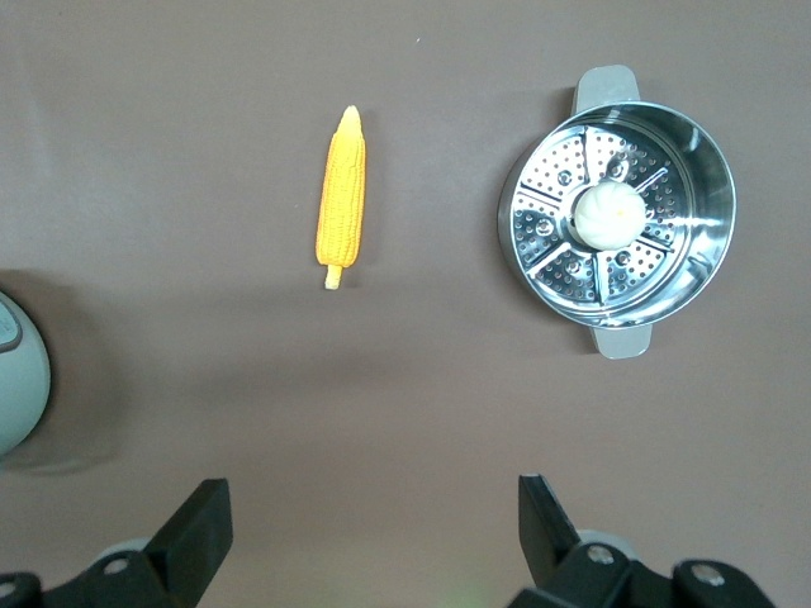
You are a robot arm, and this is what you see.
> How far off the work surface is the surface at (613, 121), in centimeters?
approximately 2.6 cm
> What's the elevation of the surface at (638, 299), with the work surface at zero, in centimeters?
approximately 1.6 cm
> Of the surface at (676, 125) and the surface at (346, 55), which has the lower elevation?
the surface at (346, 55)
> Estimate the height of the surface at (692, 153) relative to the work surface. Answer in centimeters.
approximately 4.3 cm
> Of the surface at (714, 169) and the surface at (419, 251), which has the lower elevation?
the surface at (419, 251)
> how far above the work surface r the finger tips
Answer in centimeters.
approximately 44.8 cm
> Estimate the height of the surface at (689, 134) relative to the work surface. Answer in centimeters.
approximately 5.8 cm
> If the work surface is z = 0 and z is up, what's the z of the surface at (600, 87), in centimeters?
approximately 6.3 cm
